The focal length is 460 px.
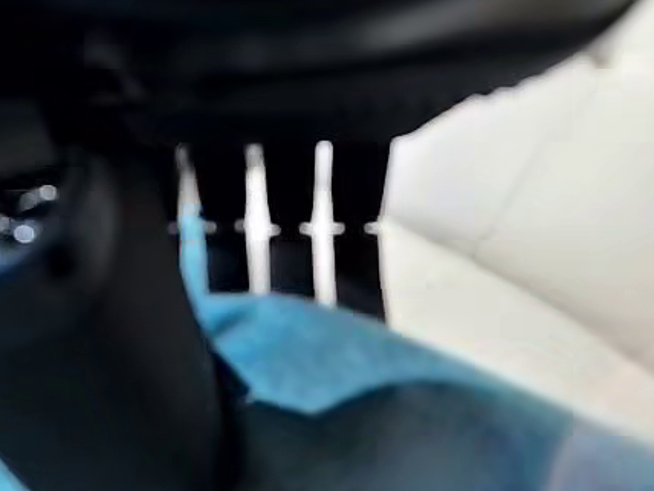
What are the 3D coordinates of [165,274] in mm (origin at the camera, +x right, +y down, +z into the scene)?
(-27, 5, 74)

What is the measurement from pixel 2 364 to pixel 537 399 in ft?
0.319

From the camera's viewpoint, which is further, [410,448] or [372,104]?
[410,448]

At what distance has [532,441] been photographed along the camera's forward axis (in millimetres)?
93

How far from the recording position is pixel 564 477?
90mm

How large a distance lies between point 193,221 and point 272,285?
0.118 feet

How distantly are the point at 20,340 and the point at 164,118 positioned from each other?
3.5 cm

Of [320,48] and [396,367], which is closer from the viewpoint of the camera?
[320,48]

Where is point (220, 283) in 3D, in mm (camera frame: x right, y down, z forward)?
(-31, 11, 131)

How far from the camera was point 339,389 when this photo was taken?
0.099m

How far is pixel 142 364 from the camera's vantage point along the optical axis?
7.2 cm

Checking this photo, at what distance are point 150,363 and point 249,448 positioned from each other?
0.037 m

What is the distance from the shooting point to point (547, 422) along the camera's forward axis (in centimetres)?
9.5

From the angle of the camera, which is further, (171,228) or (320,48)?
(171,228)

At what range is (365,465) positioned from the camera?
3.70 inches

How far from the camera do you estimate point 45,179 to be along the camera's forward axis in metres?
0.059

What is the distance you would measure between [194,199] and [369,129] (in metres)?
0.073

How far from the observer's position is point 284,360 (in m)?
0.104

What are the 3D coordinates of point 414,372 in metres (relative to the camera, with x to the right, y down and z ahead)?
(0.018, 0.027, 0.100)

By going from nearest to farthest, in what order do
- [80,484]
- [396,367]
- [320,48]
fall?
[320,48] → [80,484] → [396,367]

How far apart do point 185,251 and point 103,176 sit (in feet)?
0.299

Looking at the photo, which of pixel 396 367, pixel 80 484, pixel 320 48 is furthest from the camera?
pixel 396 367

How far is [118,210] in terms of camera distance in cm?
6.3
